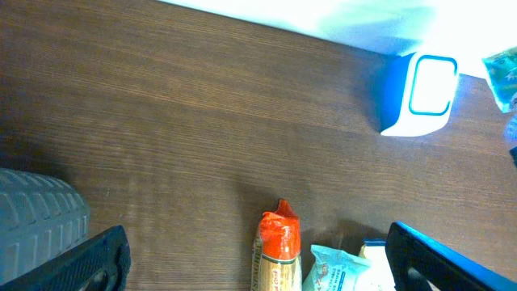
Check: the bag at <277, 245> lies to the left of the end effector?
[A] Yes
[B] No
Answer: B
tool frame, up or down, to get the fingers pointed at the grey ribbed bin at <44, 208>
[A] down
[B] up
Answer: A
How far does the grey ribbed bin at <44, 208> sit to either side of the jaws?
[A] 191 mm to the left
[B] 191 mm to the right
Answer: A
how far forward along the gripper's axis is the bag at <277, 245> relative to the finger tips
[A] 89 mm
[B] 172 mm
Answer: B
